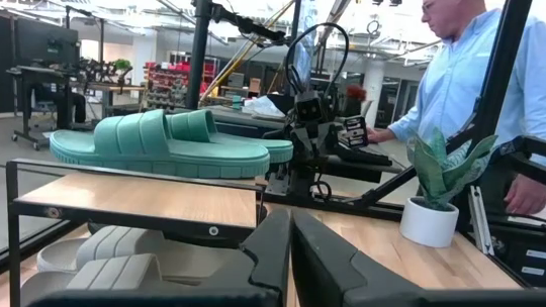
Q: Can you tell me which is farther away, the surface at [82, 75] or the surface at [292, 300]?
A: The surface at [82, 75].
Q: How far does the surface at [138, 45] lie from the point of view of this shot, in feet?
A: 13.0 ft.
Q: i need the depth for the surface at [117, 54]
Answer in feet.
A: 13.1 ft.
Q: How far does the surface at [365, 189] lie from the point of view of this shot, in feet?
A: 2.3 ft.
Q: I'd like to know the distance between the surface at [292, 300] and the surface at [52, 102]. Answer in feet.
A: 13.6 ft.
Q: what depth is the surface at [52, 102] at
Answer in feet.
A: 11.7 ft.
Q: Need depth of the surface at [298, 113] from the camera. Answer in feet.
A: 2.0 ft.
Q: If you stretched a string from the surface at [365, 189] straight to the surface at [138, 45], how long would it be, in feet?
A: 13.1 ft.
